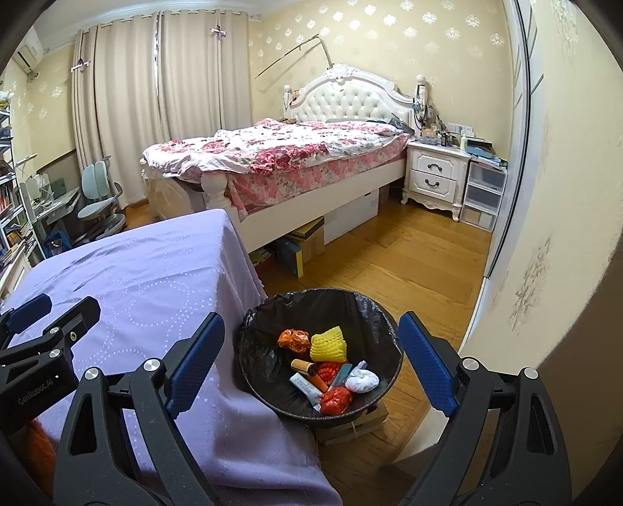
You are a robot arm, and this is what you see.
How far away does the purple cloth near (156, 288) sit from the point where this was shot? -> 0.299 meters.
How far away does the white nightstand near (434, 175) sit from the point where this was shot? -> 1.670 meters.
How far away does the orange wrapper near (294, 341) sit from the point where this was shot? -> 0.424 meters.
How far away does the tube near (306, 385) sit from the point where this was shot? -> 0.366 meters.
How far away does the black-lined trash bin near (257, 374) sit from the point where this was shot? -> 0.349 meters.
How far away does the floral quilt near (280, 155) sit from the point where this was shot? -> 0.928 meters.
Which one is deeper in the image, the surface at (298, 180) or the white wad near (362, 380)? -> The surface at (298, 180).
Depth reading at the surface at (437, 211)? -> 1.868 meters.
